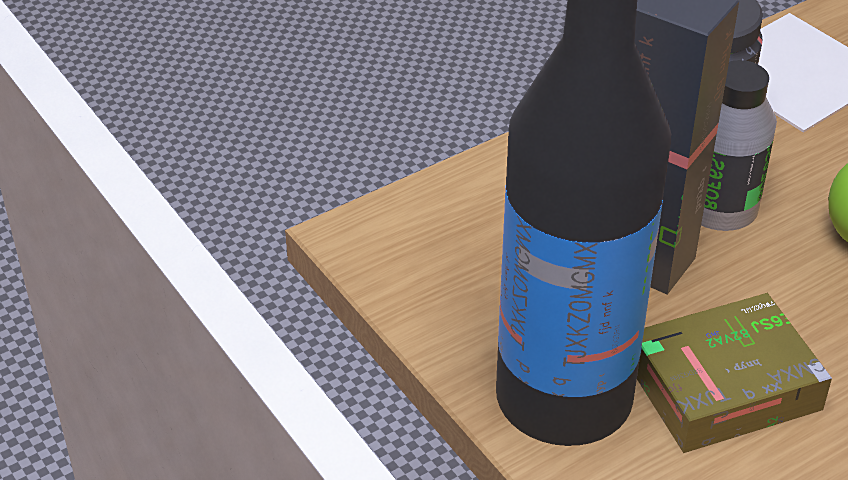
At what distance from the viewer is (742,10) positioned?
923 millimetres

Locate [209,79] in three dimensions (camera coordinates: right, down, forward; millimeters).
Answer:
(-364, -272, 2580)

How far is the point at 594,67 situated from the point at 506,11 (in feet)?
6.84

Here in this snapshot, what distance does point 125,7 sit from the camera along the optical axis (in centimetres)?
273.4

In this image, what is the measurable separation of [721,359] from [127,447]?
319 mm

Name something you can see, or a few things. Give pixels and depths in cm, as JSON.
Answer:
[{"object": "bottle", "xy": [740, 149], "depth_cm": 89.0}]

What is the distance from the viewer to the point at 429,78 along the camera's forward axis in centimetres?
258.2

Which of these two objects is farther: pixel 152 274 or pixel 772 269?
pixel 772 269

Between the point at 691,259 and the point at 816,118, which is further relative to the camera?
the point at 816,118

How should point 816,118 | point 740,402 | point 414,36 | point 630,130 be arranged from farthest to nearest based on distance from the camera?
point 414,36
point 816,118
point 740,402
point 630,130

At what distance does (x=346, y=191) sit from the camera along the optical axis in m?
2.37

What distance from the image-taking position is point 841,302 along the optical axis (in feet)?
2.92

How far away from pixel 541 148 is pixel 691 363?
191mm

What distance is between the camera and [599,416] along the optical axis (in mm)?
801

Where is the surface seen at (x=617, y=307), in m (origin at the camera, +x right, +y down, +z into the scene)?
(0.095, 0.033, 0.745)

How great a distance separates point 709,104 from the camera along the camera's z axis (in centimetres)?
81.5

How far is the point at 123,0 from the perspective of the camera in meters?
2.75

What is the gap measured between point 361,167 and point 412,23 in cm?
39.9
